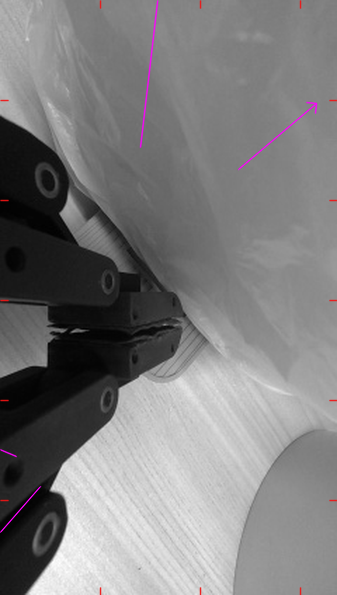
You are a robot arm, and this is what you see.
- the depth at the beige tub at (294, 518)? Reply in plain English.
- From where the picture was taken, the beige tub at (294, 518) is about 0.141 m away.
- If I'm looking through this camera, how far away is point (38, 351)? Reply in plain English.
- The camera sees point (38, 351) at a depth of 0.106 m.
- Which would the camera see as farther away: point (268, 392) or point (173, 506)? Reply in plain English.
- Of point (268, 392) and point (173, 506), the one with the larger depth is point (268, 392).
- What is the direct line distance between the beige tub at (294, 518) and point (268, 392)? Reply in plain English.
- The actual distance between the beige tub at (294, 518) and point (268, 392) is close to 0.058 m.
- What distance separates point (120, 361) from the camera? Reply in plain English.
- Point (120, 361) has a depth from the camera of 0.071 m.
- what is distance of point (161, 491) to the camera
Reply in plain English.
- From the look of it, point (161, 491) is 0.129 m from the camera.
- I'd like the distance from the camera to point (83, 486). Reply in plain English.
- Looking through the camera, point (83, 486) is about 0.112 m away.
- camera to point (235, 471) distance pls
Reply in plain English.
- Relative to the camera, point (235, 471) sits at a depth of 0.153 m.
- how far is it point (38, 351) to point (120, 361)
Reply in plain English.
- The actual distance between point (38, 351) and point (120, 361) is close to 0.048 m.
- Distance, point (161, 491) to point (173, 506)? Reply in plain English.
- The real-world distance between point (161, 491) and point (173, 506) is approximately 0.010 m.
